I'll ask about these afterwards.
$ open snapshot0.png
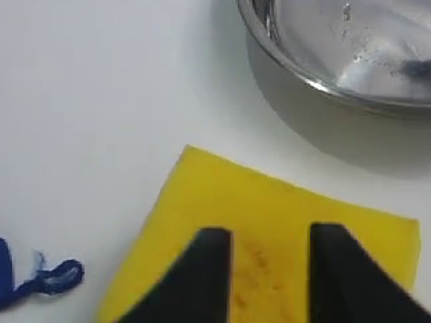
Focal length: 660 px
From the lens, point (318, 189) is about 380mm away.
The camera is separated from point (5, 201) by 413mm.
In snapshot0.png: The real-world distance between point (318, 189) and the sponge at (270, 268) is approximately 97mm.
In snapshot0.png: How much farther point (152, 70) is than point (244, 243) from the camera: 147mm.
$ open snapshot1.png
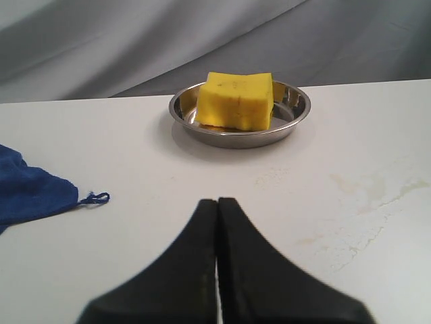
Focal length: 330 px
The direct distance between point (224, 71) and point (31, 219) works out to 870mm.
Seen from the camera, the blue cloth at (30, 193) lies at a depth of 425mm.
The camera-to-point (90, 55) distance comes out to 1065mm.
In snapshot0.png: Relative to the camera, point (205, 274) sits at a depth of 97mm.
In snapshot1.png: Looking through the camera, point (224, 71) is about 1136mm away.
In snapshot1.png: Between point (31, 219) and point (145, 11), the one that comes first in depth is point (31, 219).
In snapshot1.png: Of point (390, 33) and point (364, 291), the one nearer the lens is point (364, 291).
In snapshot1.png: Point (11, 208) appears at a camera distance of 402mm.
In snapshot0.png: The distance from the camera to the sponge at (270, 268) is 295mm.
